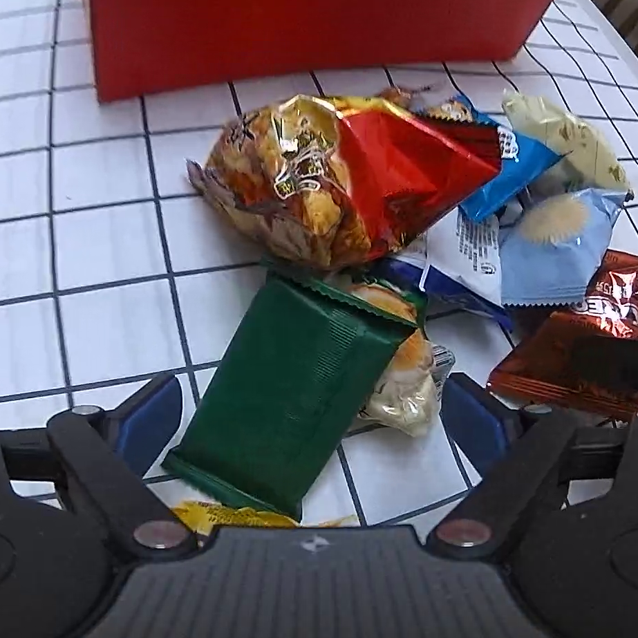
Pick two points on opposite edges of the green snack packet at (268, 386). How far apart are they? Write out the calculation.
True size ≈ 4.8 cm
Endpoints: (220, 360), (346, 429)
Size in pixels = √((346 − 220)² + (429 − 360)²) = 144 px
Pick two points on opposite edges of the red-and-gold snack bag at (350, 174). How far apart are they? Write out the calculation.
True size ≈ 6.1 cm
Endpoints: (325, 97), (379, 259)
Size in pixels = √((379 − 325)² + (259 − 97)²) = 171 px
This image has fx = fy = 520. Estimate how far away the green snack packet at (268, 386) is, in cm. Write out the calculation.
Distance from the camera = focal length × true size / size in pixels = 520 × 4.8 / 144 = 17.3 cm
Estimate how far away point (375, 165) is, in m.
0.176
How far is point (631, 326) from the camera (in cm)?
18.9
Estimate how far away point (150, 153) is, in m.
0.229
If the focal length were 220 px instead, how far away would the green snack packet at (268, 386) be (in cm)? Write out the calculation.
Distance from the camera = focal length × true size / size in pixels = 220 × 4.8 / 144 = 7.3 cm
